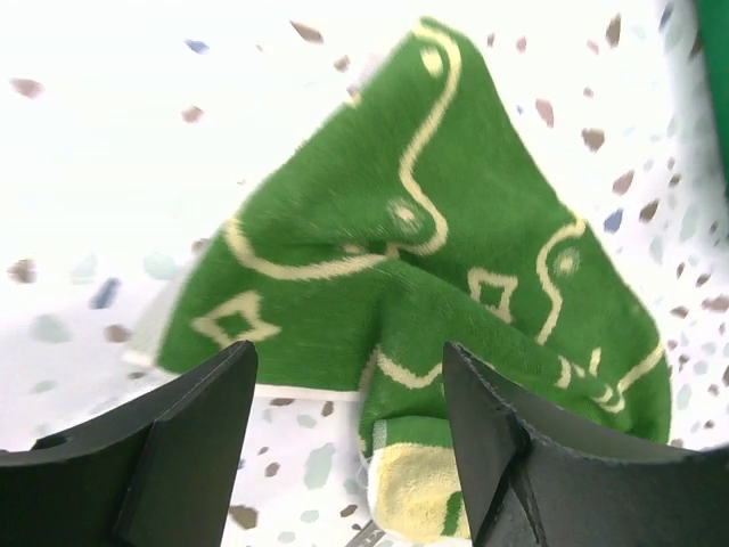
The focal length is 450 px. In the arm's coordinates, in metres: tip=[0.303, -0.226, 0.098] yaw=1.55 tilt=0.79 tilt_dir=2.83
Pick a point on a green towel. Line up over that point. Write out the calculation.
Green towel: at (411, 233)
Going straight down, the gripper lands at: (307, 310)
Offset right in the picture ≈ 0.051 m
Offset up in the picture ≈ 0.040 m
Picture right, in the arm's axes = (cos(yaw), sin(yaw)) = (cos(1.55), sin(1.55)) = (0.021, 1.000)
Picture up, in the arm's axes = (-sin(yaw), cos(yaw)) = (-1.000, 0.021)
Move = offset right · picture right + offset up · picture up = 0.051 · (0.021, 1.000) + 0.040 · (-1.000, 0.021) = (-0.039, 0.052) m
Target = tip + move = (0.303, -0.226) + (-0.039, 0.052) = (0.264, -0.174) m
Length of the move = √((-0.039)² + 0.052²) = 0.065 m
Lined up to begin with (within 0.02 m)? 0.065 ≥ 0.02, so no
